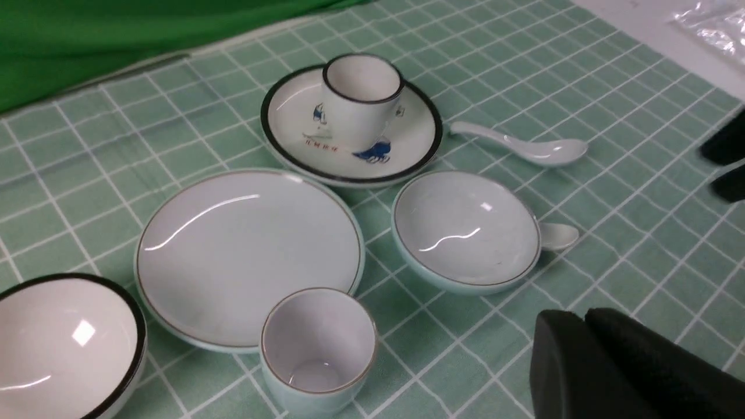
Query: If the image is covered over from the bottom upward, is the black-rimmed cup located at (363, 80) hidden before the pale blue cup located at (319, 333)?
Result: no
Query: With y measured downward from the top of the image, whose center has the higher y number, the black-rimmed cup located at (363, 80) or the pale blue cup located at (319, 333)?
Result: the pale blue cup
